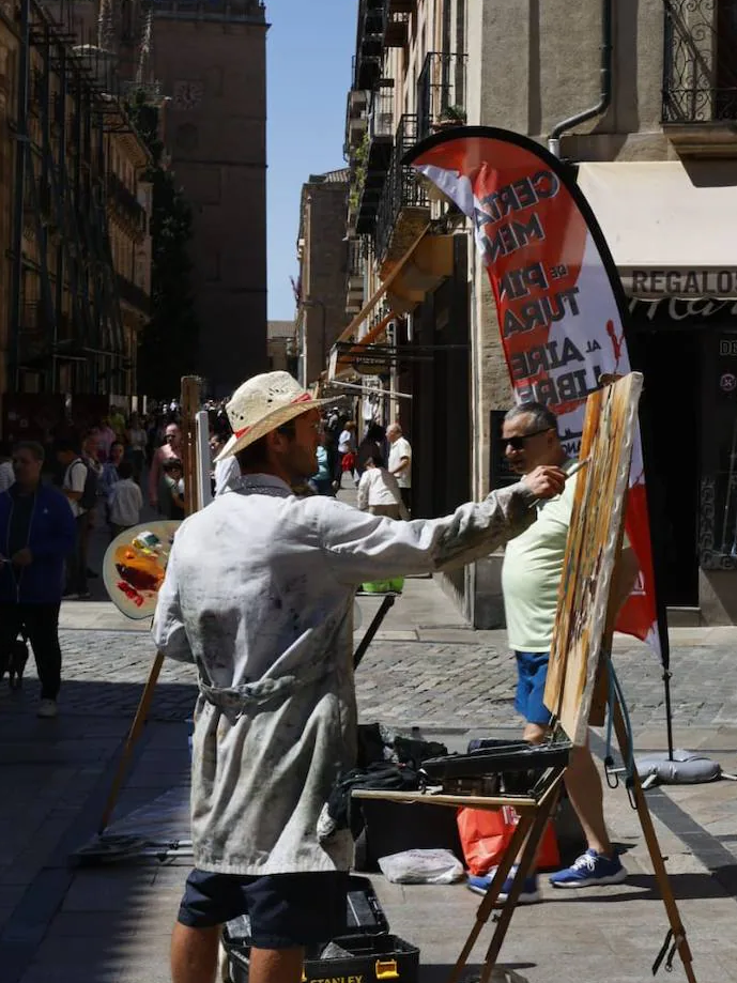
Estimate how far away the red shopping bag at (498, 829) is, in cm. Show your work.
Endpoints: (459, 842), (557, 837)
Actual size ≈ 37.6 cm
Size in the image = √((557 − 459)² + (842 − 837)²) = 98 px
Focal length ≈ 1870 px
Distance = focal length × actual size / size in the image = 1870 × 37.6 / 98 = 717.5 cm
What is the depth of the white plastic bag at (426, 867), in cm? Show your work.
Endpoints: (379, 867), (463, 867)
Actual size ≈ 32.6 cm
Size in the image = 463 − 379 = 84 px
Distance = focal length × actual size / size in the image = 1870 × 32.6 / 84 = 725.7 cm
